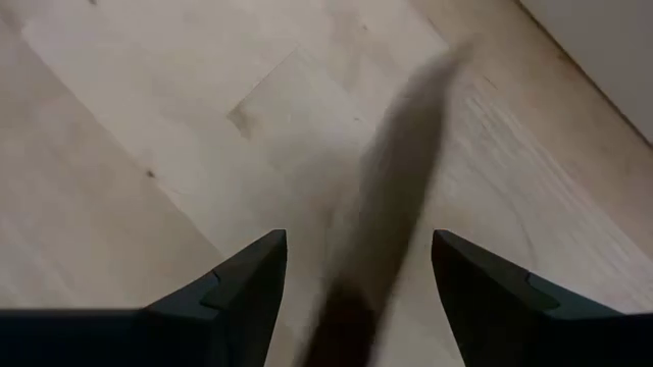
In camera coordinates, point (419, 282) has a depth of 14.9 centimeters.
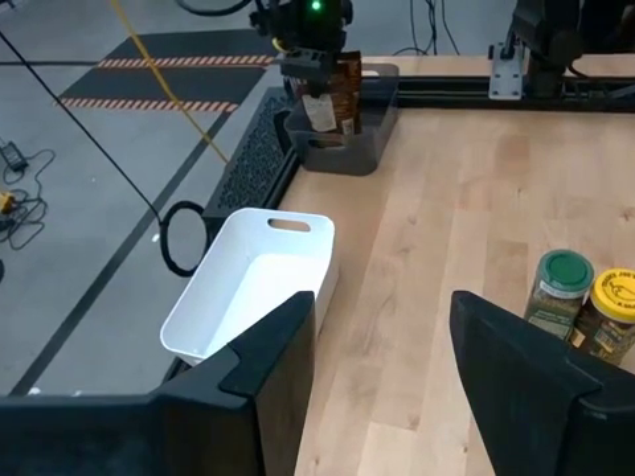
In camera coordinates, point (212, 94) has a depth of 270.1 centimeters.
